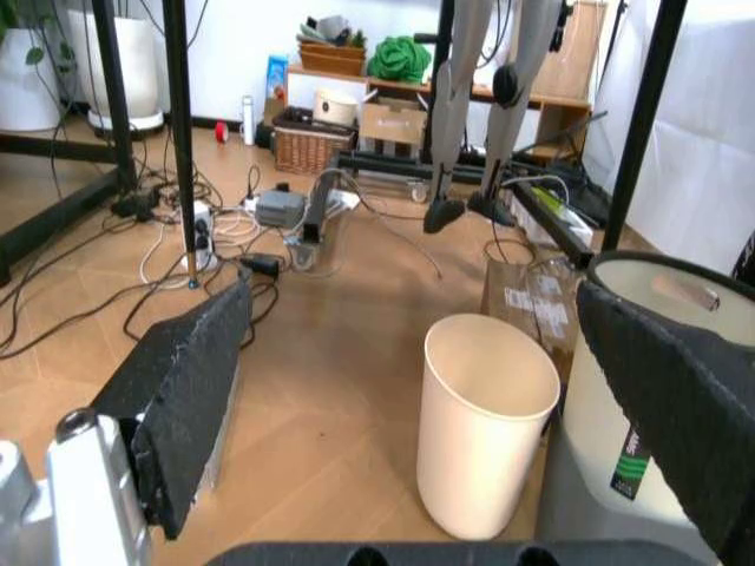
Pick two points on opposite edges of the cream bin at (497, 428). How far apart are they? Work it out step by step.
True size ≈ 19.6 cm
Endpoints: (419, 423), (542, 431)
Size in pixels = sqrt((542 - 419)^2 + (431 - 423)^2) = 123 px
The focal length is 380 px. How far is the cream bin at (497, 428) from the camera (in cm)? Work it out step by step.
Depth = focal length * true size / size in pixels = 380 * 19.6 / 123 = 60.6 cm
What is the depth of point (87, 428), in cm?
6.4
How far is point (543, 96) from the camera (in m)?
2.250
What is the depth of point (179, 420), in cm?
8.0
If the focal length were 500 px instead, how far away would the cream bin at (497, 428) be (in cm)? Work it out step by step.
Depth = focal length * true size / size in pixels = 500 * 19.6 / 123 = 79.7 cm
